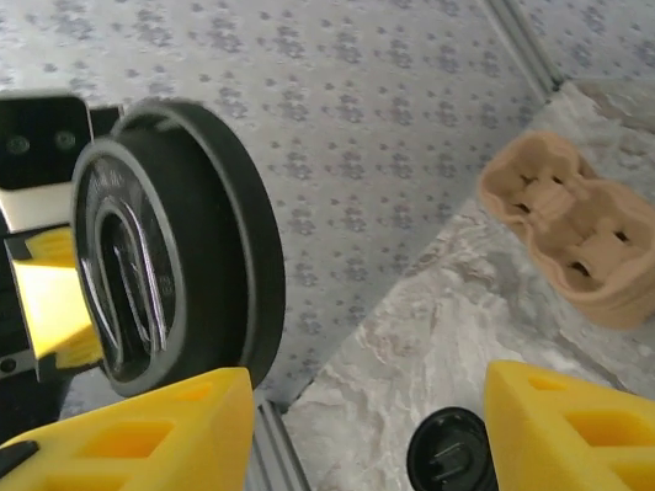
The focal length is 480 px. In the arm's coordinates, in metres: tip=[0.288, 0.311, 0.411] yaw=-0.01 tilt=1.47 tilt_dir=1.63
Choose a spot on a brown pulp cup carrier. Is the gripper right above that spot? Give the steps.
Brown pulp cup carrier: pixel (585, 233)
Spot straight below the gripper: below the picture
Gap right in the picture ≈ 0.051 m
Gap up in the picture ≈ 0.318 m
Picture right, in the arm's axes = (cos(yaw), sin(yaw)) = (cos(-0.01), sin(-0.01)) = (1.000, -0.010)
Picture up, in the arm's axes = (-sin(yaw), cos(yaw)) = (0.010, 1.000)
Move = gap right · picture right + gap up · picture up = 0.051 · (1.000, -0.010) + 0.318 · (0.010, 1.000) = (0.054, 0.317) m
Goal = tip + move = (0.288, 0.311) + (0.054, 0.317) = (0.342, 0.628) m
Length of the move = √(0.054² + 0.317²) = 0.322 m
Lined up (within 0.02 m)? 0.322 ≥ 0.02, so no
